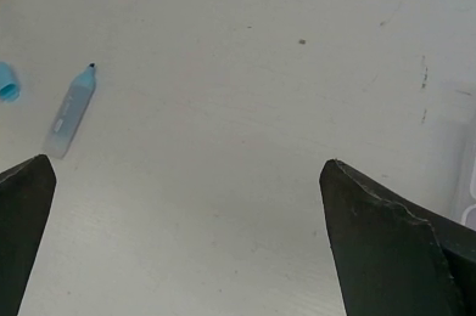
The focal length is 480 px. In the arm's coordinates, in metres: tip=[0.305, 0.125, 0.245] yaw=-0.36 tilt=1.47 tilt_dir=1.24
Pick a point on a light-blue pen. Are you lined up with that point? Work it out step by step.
Light-blue pen: pixel (70, 111)
Going straight down, the gripper lands at: (275, 314)
Offset right in the picture ≈ -0.182 m
Offset up in the picture ≈ 0.187 m
Picture right, in the arm's axes = (cos(yaw), sin(yaw)) = (cos(-0.36), sin(-0.36)) = (0.936, -0.352)
Picture up, in the arm's axes = (-sin(yaw), cos(yaw)) = (0.352, 0.936)
Move = offset right × picture right + offset up × picture up = -0.182 × (0.936, -0.352) + 0.187 × (0.352, 0.936) = (-0.105, 0.239) m
New position = tip + move = (0.305, 0.125) + (-0.105, 0.239) = (0.200, 0.364) m
Distance to move = √((-0.105)² + 0.239²) = 0.261 m
Lined up (within 0.02 m)? 0.261 ≥ 0.02, so no
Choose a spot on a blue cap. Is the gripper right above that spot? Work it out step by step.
Blue cap: pixel (3, 81)
Going straight down, the gripper lands at: (275, 314)
Offset right in the picture ≈ -0.263 m
Offset up in the picture ≈ 0.232 m
Picture right, in the arm's axes = (cos(yaw), sin(yaw)) = (cos(-0.36), sin(-0.36)) = (0.936, -0.352)
Picture up, in the arm's axes = (-sin(yaw), cos(yaw)) = (0.352, 0.936)
Move = offset right × picture right + offset up × picture up = -0.263 × (0.936, -0.352) + 0.232 × (0.352, 0.936) = (-0.165, 0.310) m
New position = tip + move = (0.305, 0.125) + (-0.165, 0.310) = (0.140, 0.435) m
Distance to move = √((-0.165)² + 0.310²) = 0.351 m
Lined up (within 0.02 m)? 0.351 ≥ 0.02, so no
